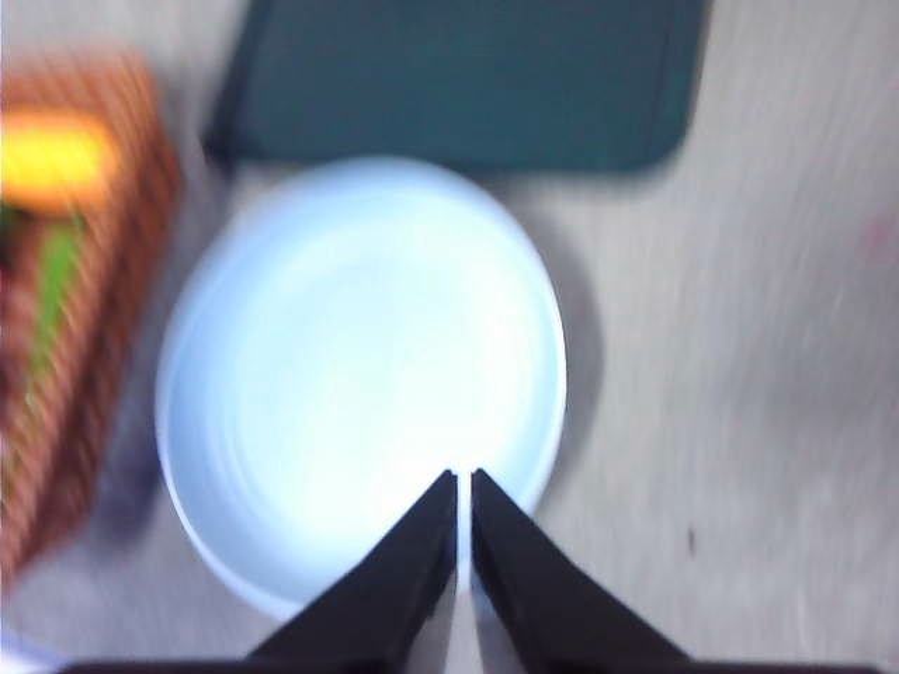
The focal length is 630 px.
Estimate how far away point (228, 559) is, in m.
0.28
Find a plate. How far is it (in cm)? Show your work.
Pixel: (363, 344)
Endpoints: (161, 453), (549, 284)
Apparent size = √((549 - 161)² + (453 - 284)²) = 423 px
Actual size ≈ 19.5 cm
Depth = focal length · actual size / apparent size = 630 · 19.5 / 423 = 29.0 cm
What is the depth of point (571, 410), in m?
0.26
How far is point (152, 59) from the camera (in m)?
0.41
